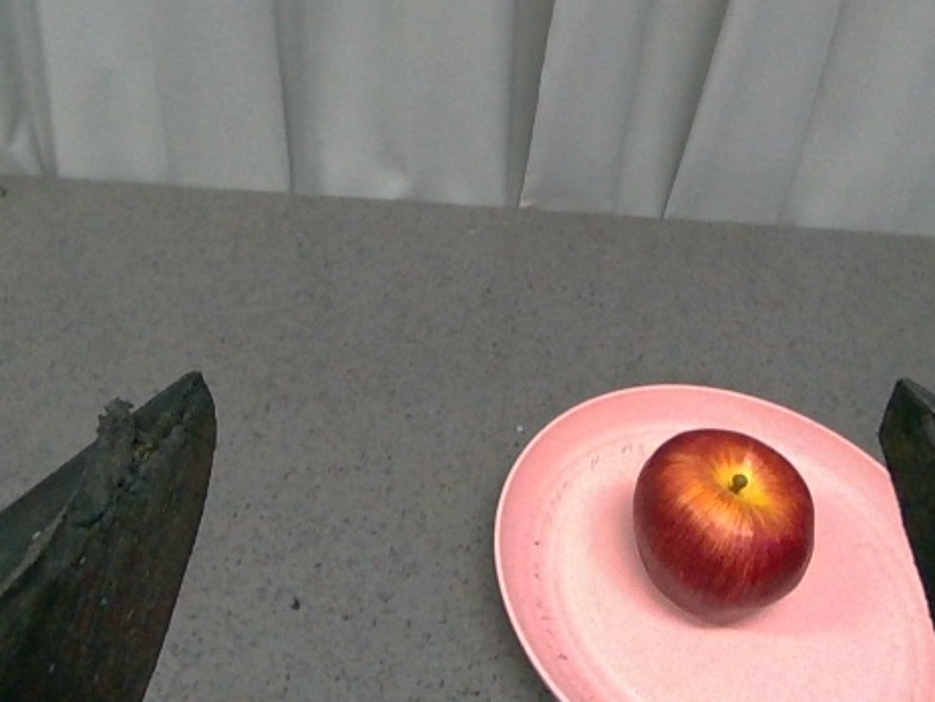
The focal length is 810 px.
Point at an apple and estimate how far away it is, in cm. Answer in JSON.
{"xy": [720, 501], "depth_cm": 34.7}
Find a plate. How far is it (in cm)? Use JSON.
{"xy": [841, 656], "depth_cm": 36.0}
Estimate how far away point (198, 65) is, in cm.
63.7
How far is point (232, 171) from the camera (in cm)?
69.1
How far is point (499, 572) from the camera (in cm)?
36.3
